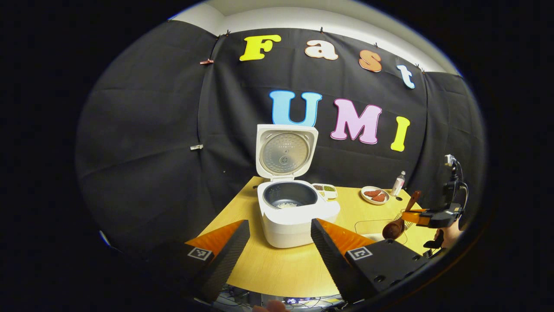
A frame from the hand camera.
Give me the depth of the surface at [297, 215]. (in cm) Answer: Maybe 33.8cm.
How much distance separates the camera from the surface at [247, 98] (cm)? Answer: Somewhere near 80.6cm.
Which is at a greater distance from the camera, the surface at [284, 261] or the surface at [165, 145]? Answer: It's the surface at [165, 145].
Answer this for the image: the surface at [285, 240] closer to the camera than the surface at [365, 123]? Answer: yes
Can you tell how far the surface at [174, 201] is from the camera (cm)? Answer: Estimated at 67.9cm.
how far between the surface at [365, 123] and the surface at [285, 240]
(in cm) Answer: Estimated: 86.5cm.
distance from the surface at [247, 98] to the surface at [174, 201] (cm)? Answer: Around 90.7cm.
